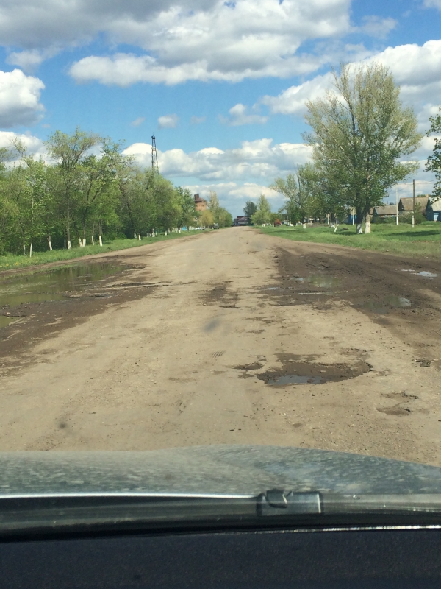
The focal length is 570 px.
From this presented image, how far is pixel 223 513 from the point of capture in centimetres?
183

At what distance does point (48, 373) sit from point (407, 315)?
19.5 ft

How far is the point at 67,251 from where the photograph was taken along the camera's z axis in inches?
1682

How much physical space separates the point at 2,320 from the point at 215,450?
9.36m

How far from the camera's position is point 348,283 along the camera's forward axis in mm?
14203

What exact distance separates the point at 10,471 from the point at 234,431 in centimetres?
254

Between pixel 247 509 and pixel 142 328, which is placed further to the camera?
pixel 142 328

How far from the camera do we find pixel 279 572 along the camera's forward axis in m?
1.55

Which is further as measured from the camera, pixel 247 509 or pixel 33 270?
pixel 33 270

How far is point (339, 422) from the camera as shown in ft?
15.6

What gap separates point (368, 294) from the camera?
12.2 meters

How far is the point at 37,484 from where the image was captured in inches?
81.1

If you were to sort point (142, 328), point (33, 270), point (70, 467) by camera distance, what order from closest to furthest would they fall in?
point (70, 467)
point (142, 328)
point (33, 270)

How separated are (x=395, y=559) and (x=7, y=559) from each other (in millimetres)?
1110

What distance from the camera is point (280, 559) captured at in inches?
63.7

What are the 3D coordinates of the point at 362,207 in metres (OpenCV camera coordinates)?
(10.68, -6.48, 42.62)

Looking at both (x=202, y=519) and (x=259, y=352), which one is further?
(x=259, y=352)

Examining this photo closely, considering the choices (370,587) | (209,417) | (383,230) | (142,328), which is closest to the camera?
(370,587)

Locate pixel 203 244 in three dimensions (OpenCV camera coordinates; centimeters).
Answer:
(-131, -382, 4303)

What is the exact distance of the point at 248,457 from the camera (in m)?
2.77

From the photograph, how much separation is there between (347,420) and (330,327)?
4079mm

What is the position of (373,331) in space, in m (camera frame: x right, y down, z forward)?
(2.26, 0.55, 8.37)

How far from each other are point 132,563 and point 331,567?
556mm
